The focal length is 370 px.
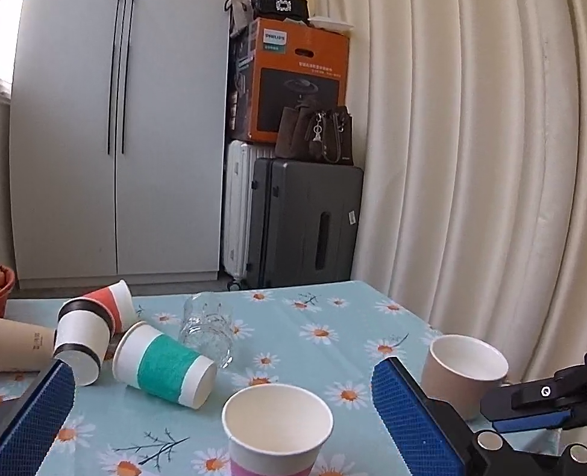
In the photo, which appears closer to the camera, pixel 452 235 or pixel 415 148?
pixel 452 235

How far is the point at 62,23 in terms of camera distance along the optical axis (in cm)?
122.5

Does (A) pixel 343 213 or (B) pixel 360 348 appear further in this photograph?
(A) pixel 343 213

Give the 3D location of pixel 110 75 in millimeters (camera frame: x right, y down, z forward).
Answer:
(-773, -739, 1392)

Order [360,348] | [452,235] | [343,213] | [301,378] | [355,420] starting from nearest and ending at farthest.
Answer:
[355,420]
[301,378]
[360,348]
[452,235]
[343,213]

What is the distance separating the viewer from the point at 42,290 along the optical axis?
1.45 metres

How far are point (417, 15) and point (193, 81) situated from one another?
1.02 metres

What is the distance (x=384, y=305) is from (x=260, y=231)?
0.89 meters

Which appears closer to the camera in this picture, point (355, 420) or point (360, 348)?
point (355, 420)

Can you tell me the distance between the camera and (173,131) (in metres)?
1.58

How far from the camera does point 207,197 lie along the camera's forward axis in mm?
1734

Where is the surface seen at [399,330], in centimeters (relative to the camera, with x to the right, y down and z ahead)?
(17.9, 14.8, 58.4)

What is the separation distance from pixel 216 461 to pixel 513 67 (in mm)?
1133

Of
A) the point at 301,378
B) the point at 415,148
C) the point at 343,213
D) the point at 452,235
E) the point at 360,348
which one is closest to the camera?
the point at 301,378

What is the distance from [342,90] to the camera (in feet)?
5.17

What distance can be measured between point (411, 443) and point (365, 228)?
140.2 centimetres

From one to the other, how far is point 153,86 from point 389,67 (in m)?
1.01

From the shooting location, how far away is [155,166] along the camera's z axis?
1.59 m

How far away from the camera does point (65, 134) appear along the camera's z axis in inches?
53.86

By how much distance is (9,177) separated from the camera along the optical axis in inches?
52.22

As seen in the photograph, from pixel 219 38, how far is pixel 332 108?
2.084 ft

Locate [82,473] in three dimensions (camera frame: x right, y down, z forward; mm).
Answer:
(-169, 199, 228)

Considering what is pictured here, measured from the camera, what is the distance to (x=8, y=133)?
1.28 m
